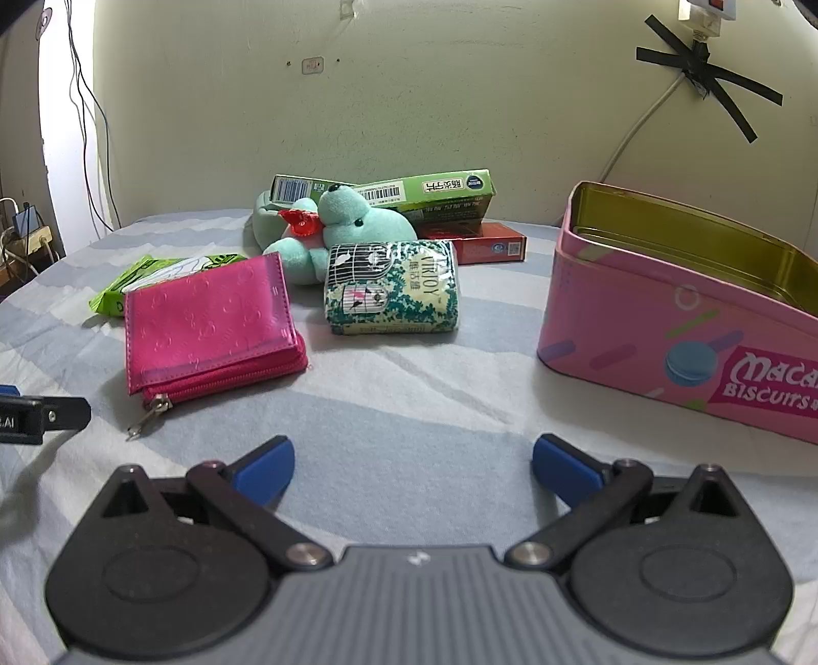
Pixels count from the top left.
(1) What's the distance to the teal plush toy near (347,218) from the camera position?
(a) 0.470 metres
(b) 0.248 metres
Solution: b
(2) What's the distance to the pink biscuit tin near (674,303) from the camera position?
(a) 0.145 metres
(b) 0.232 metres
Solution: a
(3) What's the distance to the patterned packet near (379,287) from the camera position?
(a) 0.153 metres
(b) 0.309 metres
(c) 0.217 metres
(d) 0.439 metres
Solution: c
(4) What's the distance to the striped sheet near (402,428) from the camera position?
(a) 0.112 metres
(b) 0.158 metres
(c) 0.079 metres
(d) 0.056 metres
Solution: b
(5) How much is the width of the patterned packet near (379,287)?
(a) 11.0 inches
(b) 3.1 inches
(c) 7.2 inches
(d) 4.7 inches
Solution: b
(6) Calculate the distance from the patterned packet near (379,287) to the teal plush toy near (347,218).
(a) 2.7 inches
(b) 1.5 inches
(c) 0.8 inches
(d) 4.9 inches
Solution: a
